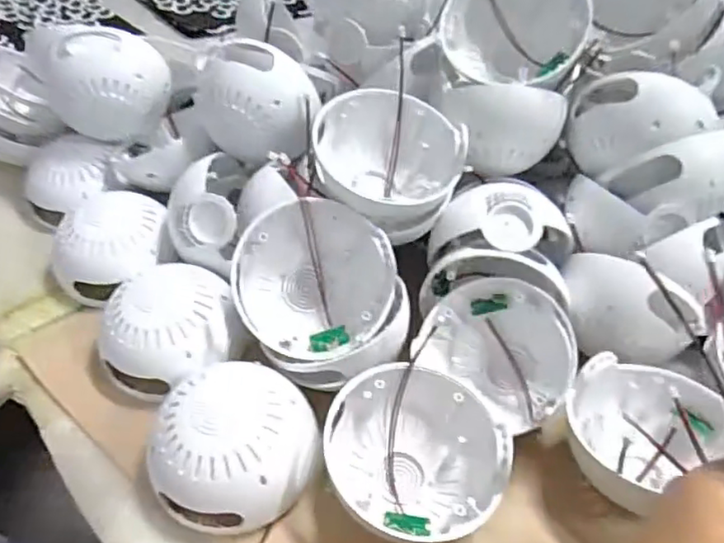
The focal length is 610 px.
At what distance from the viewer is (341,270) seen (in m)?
0.480

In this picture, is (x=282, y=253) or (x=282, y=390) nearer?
(x=282, y=390)

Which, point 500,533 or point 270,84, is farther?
point 270,84

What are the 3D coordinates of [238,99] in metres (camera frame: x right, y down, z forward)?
(-0.102, -0.142, 0.499)

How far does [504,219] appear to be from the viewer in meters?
0.459

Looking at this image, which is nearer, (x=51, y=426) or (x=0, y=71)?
(x=51, y=426)

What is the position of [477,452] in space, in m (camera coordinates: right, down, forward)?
(0.080, 0.124, 0.416)

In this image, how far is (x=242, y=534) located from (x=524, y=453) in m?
0.208

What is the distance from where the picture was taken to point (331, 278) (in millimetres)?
486

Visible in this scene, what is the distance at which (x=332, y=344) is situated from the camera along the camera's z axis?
452 mm

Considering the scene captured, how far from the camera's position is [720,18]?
473 millimetres

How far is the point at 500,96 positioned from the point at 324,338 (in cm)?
23.1

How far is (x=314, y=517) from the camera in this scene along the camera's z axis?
0.412 m

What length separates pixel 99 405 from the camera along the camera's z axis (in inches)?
18.36

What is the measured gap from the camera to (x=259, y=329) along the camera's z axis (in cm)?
44.9

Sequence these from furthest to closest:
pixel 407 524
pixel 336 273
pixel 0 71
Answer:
1. pixel 0 71
2. pixel 336 273
3. pixel 407 524

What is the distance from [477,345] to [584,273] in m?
0.102

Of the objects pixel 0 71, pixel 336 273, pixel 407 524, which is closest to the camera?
pixel 407 524

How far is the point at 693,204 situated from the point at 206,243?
1.244 feet

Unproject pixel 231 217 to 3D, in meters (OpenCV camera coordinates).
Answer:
(-0.105, -0.044, 0.489)

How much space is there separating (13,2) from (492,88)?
2.707 ft

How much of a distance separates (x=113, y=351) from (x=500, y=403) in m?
0.298

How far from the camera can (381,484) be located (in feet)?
1.386
